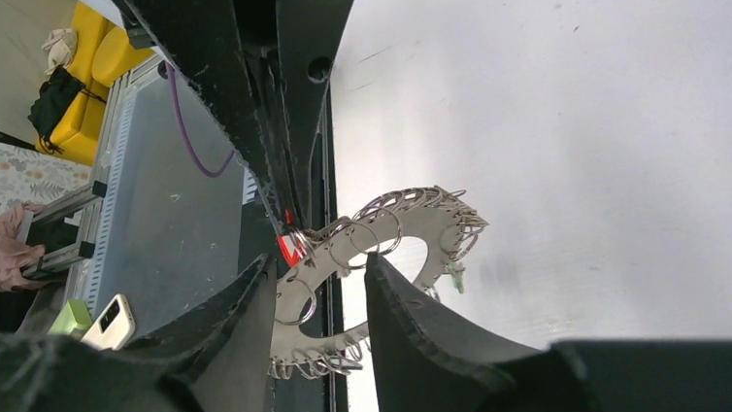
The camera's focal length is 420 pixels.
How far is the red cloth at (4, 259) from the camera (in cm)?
90.0
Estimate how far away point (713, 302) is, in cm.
27.7
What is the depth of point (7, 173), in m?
2.12
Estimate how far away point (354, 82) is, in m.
0.53
